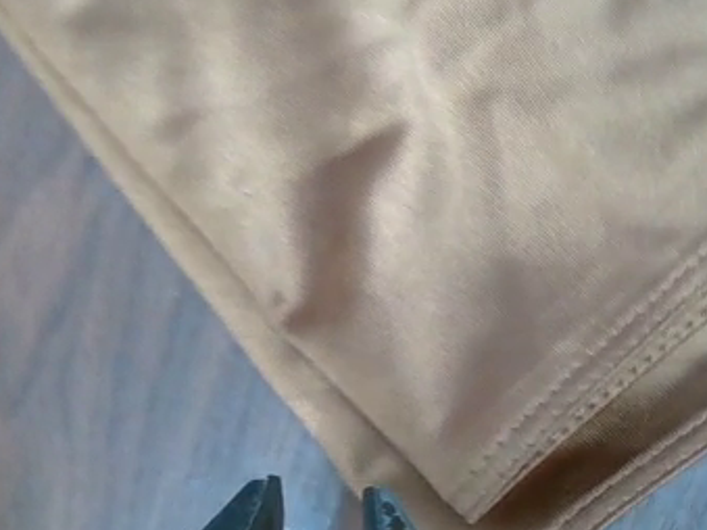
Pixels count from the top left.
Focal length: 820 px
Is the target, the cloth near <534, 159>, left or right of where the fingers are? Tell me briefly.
Confirmed: right.
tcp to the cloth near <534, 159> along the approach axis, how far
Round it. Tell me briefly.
Approximately 0.07 meters.
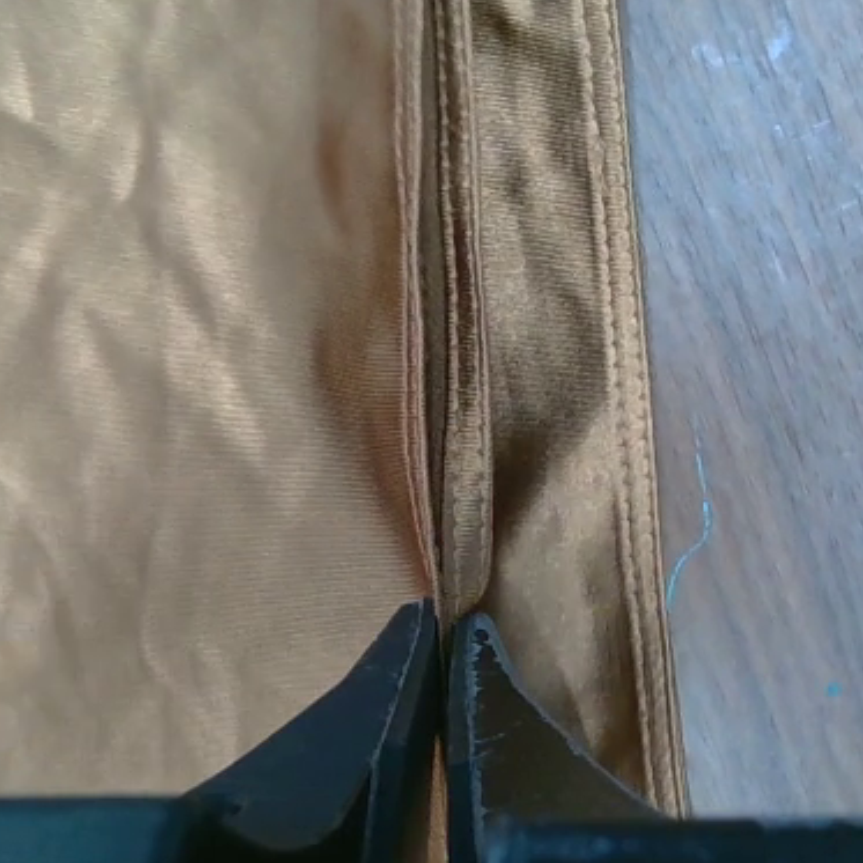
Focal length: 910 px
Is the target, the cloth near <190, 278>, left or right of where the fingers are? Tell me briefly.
Confirmed: left.
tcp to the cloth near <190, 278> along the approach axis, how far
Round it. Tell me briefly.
Approximately 0.06 meters.
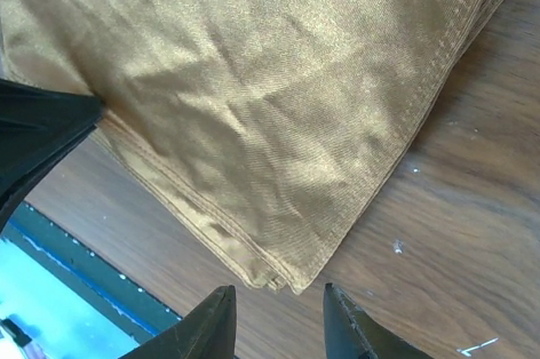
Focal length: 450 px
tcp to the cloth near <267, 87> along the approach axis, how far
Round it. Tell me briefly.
Approximately 0.09 meters.
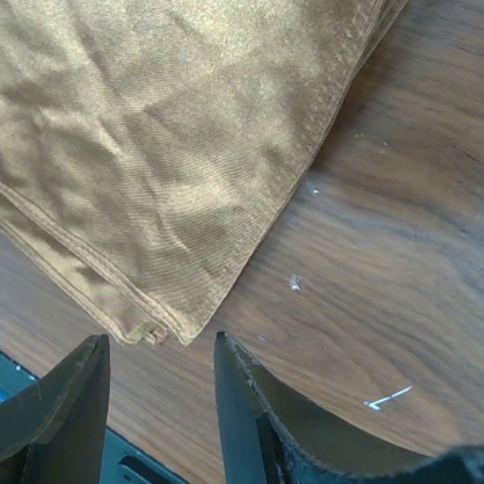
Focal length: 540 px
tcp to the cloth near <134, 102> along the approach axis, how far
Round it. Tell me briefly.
Approximately 0.10 meters.
